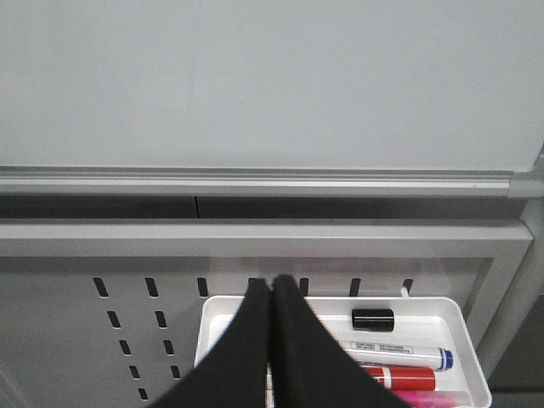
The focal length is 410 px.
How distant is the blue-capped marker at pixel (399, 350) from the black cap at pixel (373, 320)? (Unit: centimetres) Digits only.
2.9
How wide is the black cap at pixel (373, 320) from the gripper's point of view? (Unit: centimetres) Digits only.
1.8
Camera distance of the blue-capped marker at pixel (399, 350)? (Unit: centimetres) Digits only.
30.4
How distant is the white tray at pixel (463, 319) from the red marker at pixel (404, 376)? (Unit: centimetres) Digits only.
6.6
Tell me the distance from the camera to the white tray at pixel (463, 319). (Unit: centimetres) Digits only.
31.1
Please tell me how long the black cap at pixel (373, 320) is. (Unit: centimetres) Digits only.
3.2
